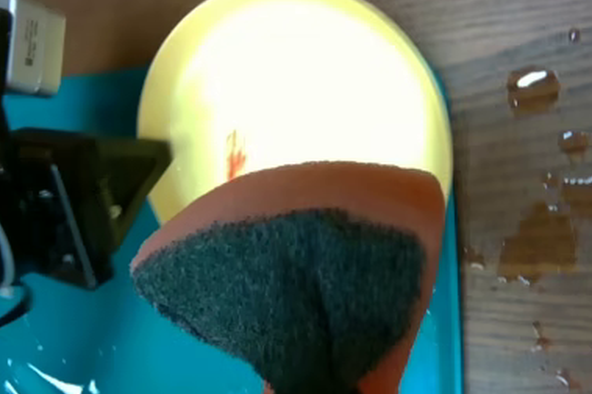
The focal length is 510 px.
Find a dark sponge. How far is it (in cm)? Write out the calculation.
Pixel: (291, 288)
Edge pixels: (222, 224), (387, 350)
Size in the image = √((387 − 222)² + (350 − 224)²) = 208 px
Physical size ≈ 3.4 cm
Distance = focal length × physical size / size in the image = 510 × 3.4 / 208 = 8.3 cm
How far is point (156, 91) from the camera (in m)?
0.30
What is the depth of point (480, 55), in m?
0.27
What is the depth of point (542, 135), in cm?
26.3
